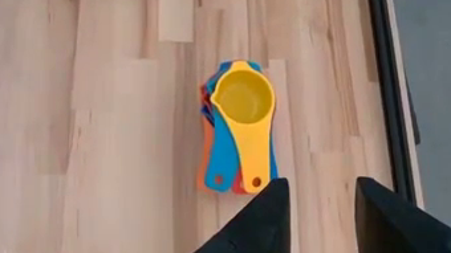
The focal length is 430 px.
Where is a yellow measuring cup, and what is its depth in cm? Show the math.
Position in the image: (243, 97)
Opposite edges: (230, 65), (270, 170)
Size in the image = √((270 − 230)² + (170 − 65)²) = 112 px
Real size ≈ 12.3 cm
Distance from the camera = focal length × real size ÷ size in the image = 430 × 12.3 ÷ 112 = 47.2 cm
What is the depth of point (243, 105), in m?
0.47
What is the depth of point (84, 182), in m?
0.46
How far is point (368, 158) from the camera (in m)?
0.56
